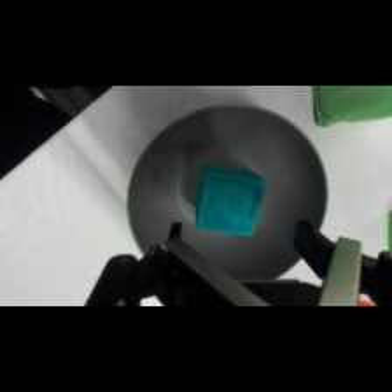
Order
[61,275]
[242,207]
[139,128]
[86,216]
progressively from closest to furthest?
[242,207] < [139,128] < [86,216] < [61,275]

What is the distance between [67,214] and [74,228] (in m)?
0.019

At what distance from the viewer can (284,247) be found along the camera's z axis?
217mm

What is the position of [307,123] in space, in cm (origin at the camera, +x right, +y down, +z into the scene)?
(11.6, -8.0, 22.3)

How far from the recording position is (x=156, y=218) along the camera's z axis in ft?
0.731

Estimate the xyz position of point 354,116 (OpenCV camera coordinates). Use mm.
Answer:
(148, -78, 199)

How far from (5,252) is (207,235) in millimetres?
249

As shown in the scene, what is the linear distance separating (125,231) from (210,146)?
144 millimetres

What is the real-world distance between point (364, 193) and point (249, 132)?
165mm

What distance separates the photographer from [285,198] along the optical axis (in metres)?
0.222

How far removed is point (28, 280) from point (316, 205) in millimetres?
351

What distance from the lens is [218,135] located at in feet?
0.704

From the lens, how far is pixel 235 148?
0.738 feet

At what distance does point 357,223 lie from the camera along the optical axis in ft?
0.860

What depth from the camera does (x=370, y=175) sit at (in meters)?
0.243

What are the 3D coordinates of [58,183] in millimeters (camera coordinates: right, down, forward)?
(-154, -18, 236)

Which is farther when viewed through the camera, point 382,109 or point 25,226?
point 25,226

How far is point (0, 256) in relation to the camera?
26.2 centimetres

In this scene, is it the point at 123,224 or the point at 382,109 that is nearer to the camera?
the point at 382,109

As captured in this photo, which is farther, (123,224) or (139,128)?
(123,224)

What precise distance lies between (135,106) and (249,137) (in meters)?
0.119

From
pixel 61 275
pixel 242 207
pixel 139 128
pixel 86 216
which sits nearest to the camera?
pixel 242 207

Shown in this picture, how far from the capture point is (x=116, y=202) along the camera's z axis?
0.805 ft
